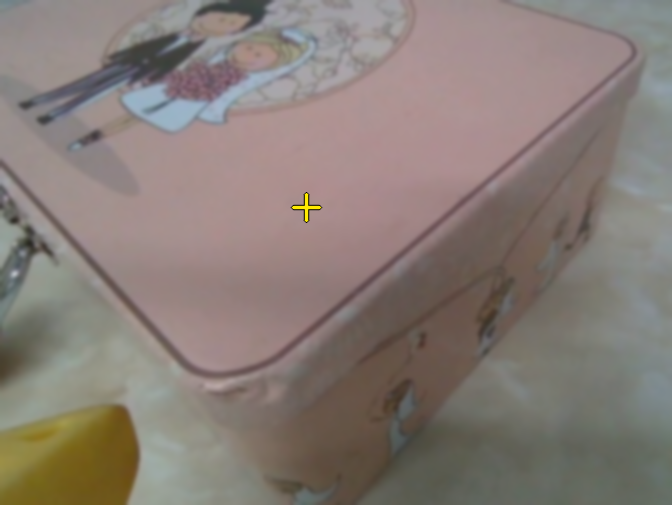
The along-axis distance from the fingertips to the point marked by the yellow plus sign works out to 0.058 metres.
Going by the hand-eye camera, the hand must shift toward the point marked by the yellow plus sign up.
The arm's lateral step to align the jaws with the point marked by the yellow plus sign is 0.025 metres left.
